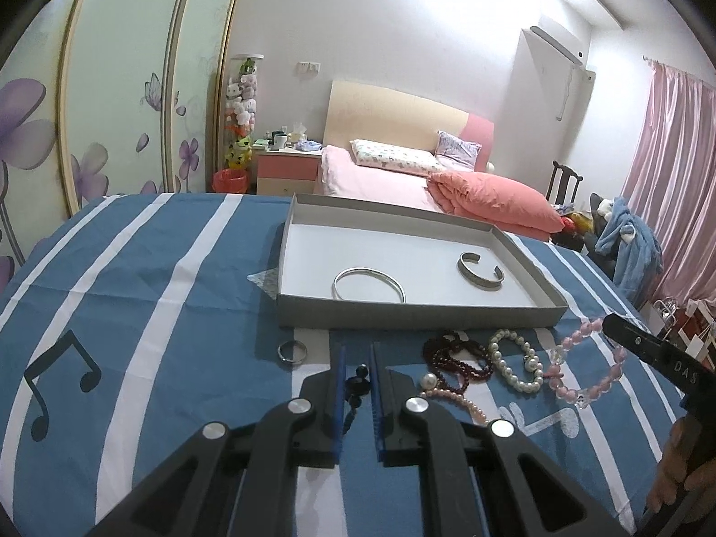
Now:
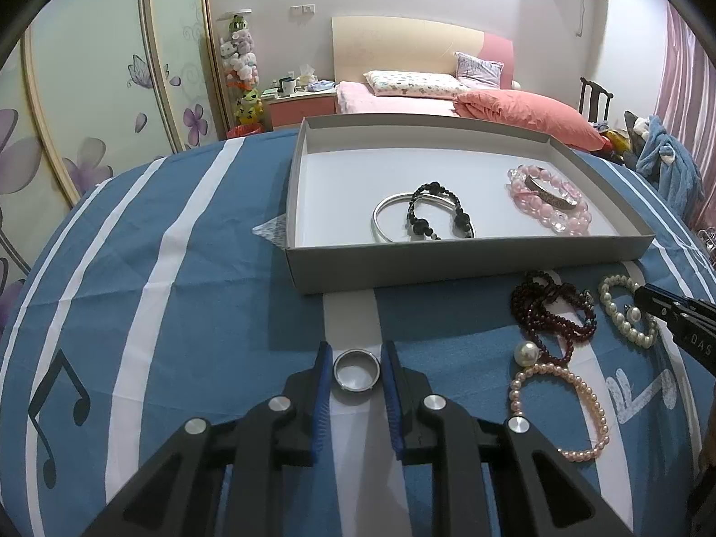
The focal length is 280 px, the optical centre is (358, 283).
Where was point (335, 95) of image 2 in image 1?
[320, 157]
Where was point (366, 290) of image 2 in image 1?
[323, 330]
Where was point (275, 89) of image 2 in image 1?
[266, 140]
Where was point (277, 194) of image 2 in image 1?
[267, 253]
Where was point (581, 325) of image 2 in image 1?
[479, 369]
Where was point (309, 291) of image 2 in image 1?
[285, 325]
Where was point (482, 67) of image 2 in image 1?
[460, 148]
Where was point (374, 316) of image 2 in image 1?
[327, 346]
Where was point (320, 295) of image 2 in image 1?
[291, 328]
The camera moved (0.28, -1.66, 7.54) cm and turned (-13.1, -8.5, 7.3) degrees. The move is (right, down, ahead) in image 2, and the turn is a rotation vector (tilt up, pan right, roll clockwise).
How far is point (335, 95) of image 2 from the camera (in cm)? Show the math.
Same point in image 1: (320, 157)
Lens distortion: too large to triangulate
Estimated depth ≈ 150.1 cm
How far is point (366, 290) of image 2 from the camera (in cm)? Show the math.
Same point in image 1: (323, 330)
Lens distortion: small
Corrected for the turn = (323, 330) rotated by (13.1, 8.5, -7.3) degrees = (367, 267)
Shift in y = 267 - 290 = -23 px
Pixels from centre = 267 - 283 = -16 px
Depth = (focal length × move down - pixels from centre × move ahead) / shift = (280 × (-1.66) - (-16) × 7.54) / (-23) = (-464.8 - (-120.64)) / (-23) = -344.16 / (-23) = 15.0 cm
